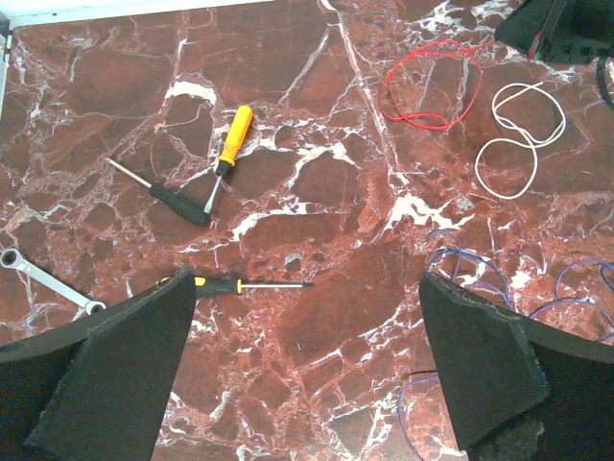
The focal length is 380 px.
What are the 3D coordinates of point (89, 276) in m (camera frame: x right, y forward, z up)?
(-0.234, 0.398, -0.047)

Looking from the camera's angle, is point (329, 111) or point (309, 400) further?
point (329, 111)

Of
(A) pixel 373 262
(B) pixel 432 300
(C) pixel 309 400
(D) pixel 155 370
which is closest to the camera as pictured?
(D) pixel 155 370

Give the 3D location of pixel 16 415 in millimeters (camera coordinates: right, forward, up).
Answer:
(-47, 60, -30)

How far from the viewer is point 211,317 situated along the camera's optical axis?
1.252 ft

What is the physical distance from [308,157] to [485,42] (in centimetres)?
25.6

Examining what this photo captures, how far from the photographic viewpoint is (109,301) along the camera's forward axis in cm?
39.1

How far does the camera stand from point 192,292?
0.15 m

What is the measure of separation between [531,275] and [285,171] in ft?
0.91

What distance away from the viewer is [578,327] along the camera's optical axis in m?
0.36

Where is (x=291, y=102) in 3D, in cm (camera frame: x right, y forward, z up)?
(-2.0, 43.6, 15.0)

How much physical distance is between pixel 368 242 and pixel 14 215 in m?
0.40

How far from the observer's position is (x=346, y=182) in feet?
1.34

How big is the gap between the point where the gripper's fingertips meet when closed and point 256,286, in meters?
0.24

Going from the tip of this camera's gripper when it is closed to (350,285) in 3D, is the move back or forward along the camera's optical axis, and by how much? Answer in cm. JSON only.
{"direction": "forward", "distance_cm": 23.3}

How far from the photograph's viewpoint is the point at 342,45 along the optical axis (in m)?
0.45

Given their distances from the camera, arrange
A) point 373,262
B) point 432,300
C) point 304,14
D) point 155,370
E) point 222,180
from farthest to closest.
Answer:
1. point 304,14
2. point 222,180
3. point 373,262
4. point 432,300
5. point 155,370

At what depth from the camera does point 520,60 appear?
43.5cm

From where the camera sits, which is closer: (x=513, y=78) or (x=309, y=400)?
(x=309, y=400)

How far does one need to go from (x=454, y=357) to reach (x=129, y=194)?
0.40 metres

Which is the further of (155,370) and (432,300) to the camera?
(432,300)

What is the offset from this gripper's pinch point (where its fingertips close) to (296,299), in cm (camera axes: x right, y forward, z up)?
(-0.5, 23.2, -5.1)

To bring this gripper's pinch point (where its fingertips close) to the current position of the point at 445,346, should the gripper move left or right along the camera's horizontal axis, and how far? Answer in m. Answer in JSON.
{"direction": "right", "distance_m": 0.052}

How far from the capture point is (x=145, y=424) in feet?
0.35

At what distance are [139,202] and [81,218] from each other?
0.07 meters

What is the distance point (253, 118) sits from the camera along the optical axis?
0.43m

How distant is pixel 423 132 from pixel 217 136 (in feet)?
0.77
